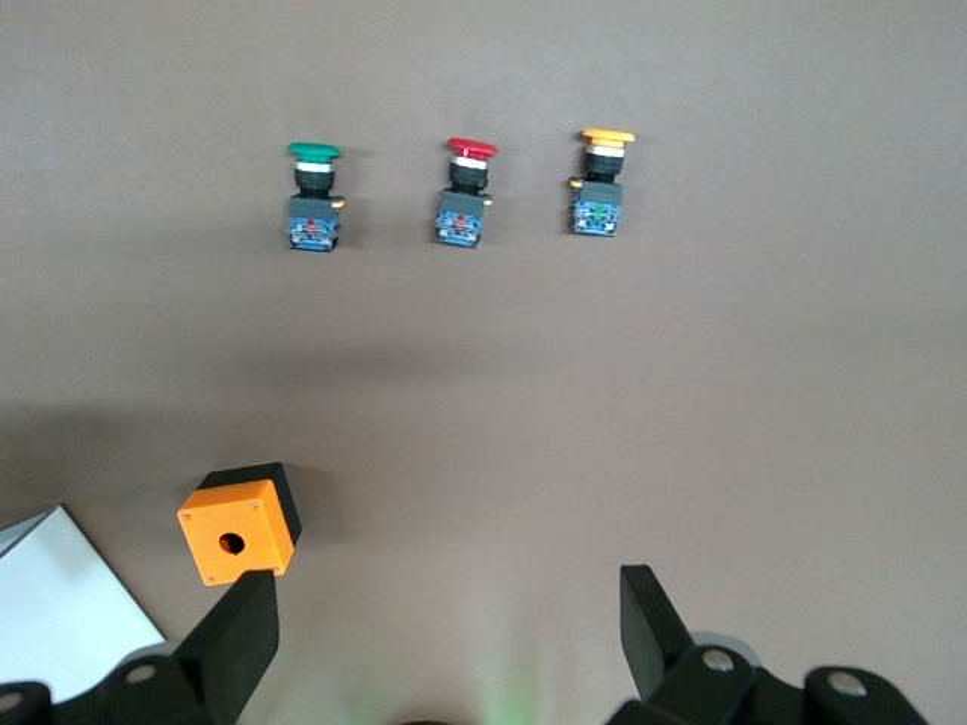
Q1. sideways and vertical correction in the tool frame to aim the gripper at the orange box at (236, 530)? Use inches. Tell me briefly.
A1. Move 7.7 in left and 4.6 in down.

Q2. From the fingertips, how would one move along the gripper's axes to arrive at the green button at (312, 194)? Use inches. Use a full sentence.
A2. The TCP reaches the green button at (312, 194) after a tool-frame translation of 4.7 in left, 6.1 in up and 11.7 in forward.

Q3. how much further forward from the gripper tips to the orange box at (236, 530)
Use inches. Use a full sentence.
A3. In the pointing direction, the distance still to close between the jaws and the orange box at (236, 530) is 12.3 in.

